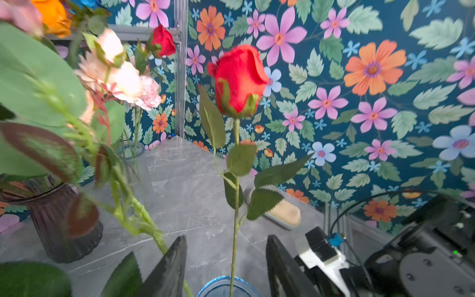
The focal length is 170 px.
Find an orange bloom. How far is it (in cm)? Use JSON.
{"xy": [373, 69], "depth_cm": 42.7}
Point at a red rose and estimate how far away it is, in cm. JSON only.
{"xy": [160, 37], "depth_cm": 36.3}
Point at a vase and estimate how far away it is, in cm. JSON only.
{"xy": [216, 288], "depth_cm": 21.2}
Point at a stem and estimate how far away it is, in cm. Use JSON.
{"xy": [231, 287], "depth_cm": 16.2}
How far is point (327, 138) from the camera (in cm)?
55.5
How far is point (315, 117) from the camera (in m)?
0.545
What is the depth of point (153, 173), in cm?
60.8
